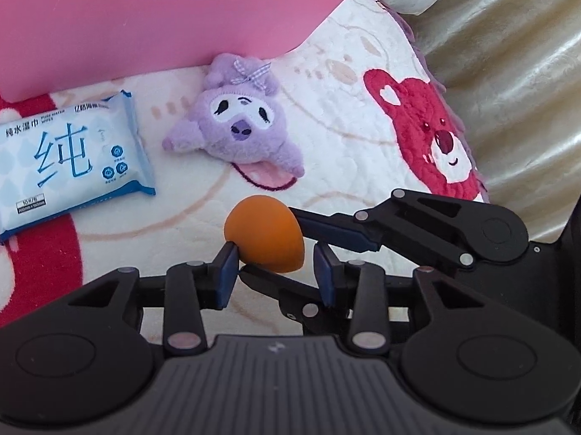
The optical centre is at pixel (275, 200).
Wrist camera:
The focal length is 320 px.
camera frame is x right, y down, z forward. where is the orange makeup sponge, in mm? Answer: (-4, 28, 155)
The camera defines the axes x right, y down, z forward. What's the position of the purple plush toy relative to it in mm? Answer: (-29, -41, 229)
